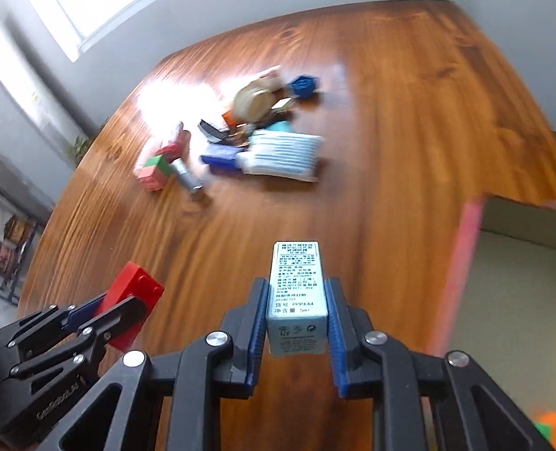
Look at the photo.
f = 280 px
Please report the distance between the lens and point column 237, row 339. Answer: Maybe 8.2 centimeters.
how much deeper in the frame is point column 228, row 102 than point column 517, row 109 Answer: 21.0 centimeters behind.
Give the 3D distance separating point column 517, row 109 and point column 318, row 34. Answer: ~42.9 centimeters
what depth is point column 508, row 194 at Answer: Maybe 19.9 centimeters.
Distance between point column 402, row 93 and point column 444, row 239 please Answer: Looks like 21.8 centimeters.
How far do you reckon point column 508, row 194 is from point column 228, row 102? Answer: They're about 43.7 centimeters apart.
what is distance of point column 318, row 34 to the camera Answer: Close to 49.1 centimeters.
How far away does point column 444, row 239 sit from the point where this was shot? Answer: I'd say 20.9 centimeters.
